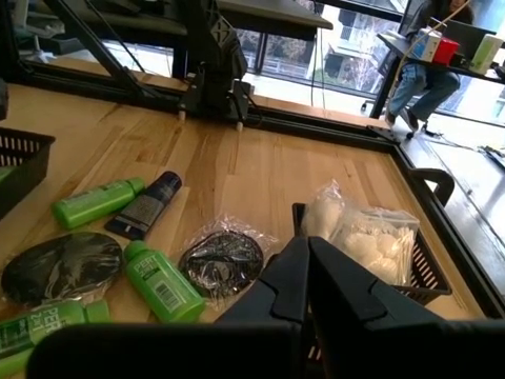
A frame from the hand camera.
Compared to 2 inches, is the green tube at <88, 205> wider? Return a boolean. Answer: False
